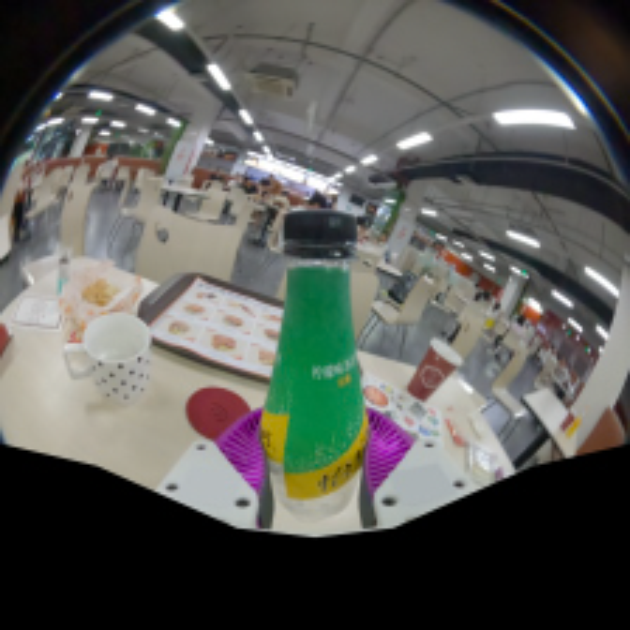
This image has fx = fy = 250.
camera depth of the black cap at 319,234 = 83 mm
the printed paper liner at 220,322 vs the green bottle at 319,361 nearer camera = the green bottle
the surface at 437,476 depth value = 65 mm
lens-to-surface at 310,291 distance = 88 mm
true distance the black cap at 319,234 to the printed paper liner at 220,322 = 414 mm
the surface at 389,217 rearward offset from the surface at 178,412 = 5564 mm
